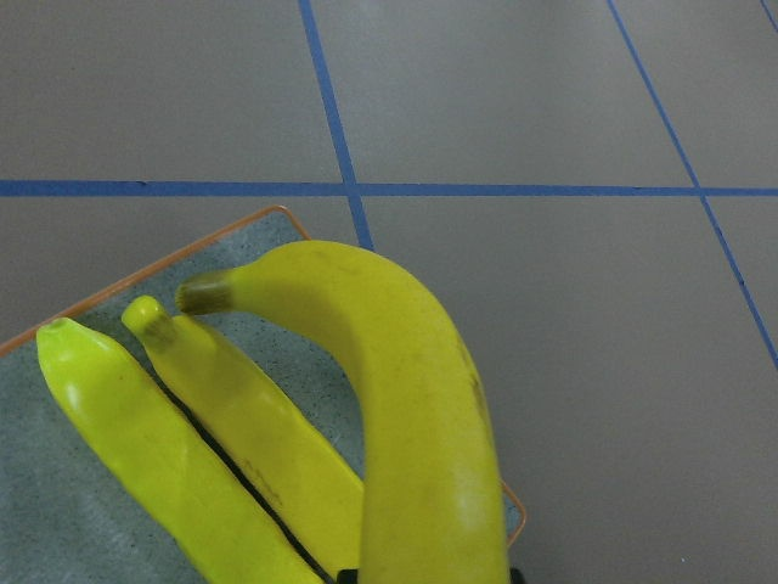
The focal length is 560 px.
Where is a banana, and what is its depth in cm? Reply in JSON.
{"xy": [300, 475], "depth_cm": 24.6}
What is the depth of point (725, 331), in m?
0.520
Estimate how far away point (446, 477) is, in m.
0.104
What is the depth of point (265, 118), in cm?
38.4
